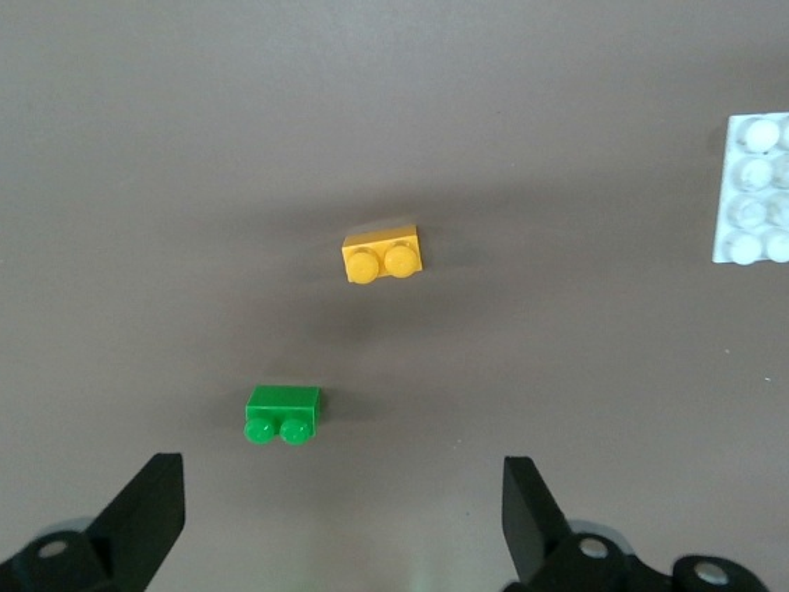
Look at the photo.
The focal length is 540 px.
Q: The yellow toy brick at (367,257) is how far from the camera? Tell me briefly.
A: The camera is 43.1 centimeters from the yellow toy brick at (367,257).
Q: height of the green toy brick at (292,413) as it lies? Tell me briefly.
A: I'd say 5.2 centimeters.
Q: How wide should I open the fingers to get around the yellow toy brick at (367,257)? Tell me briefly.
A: It's about 3.8 centimeters across.
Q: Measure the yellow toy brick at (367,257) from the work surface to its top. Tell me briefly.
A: Its top is 5.3 centimeters up.
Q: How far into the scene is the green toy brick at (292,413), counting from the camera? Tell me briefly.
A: Approximately 48.8 centimeters.
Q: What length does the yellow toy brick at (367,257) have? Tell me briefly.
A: 5.9 centimeters.
